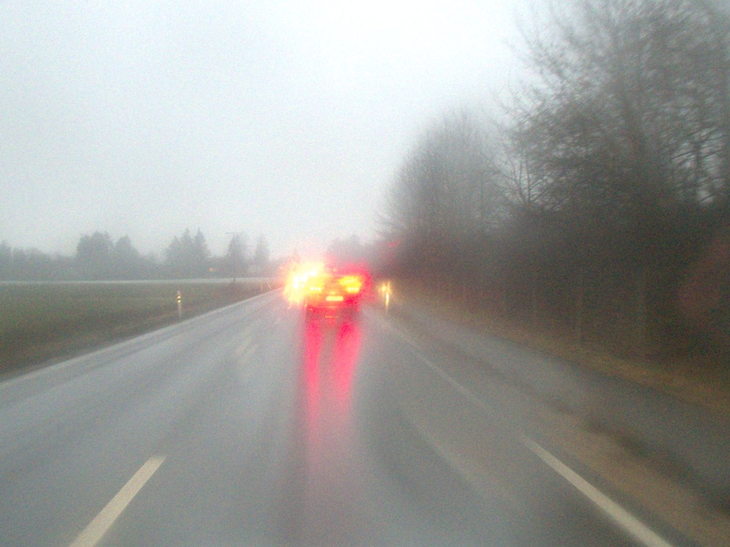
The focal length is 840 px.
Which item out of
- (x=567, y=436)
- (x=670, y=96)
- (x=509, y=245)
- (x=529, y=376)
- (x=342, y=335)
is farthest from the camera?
(x=509, y=245)

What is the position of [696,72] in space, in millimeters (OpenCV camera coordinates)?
(7149, -4146, 18324)

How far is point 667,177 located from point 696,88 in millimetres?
2921

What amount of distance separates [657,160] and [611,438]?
10.2m

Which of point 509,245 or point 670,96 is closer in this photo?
point 670,96

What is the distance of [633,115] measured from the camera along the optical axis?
18.7 metres

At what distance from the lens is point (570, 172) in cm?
1929

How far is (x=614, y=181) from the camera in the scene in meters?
19.6

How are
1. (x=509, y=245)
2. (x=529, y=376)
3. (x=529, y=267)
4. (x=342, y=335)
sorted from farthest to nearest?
(x=509, y=245) > (x=529, y=267) > (x=342, y=335) > (x=529, y=376)

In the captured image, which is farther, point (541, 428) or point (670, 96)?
point (670, 96)

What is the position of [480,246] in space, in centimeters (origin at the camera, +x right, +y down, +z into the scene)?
(589, -133, 4303)

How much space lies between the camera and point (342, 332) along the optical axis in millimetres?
24466

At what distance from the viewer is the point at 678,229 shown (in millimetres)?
19982

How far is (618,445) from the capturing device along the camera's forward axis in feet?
27.2

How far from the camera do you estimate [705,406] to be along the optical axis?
12107 millimetres

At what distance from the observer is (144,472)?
21.1ft

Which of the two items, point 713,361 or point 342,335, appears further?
point 342,335

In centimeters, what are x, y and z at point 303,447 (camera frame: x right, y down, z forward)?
(-54, 147, 740)

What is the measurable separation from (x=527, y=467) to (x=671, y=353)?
47.5ft

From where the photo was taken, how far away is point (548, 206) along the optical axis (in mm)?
20210

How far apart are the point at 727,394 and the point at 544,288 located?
60.8ft

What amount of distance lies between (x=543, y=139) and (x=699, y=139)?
127 inches

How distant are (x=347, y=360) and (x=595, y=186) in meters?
8.22
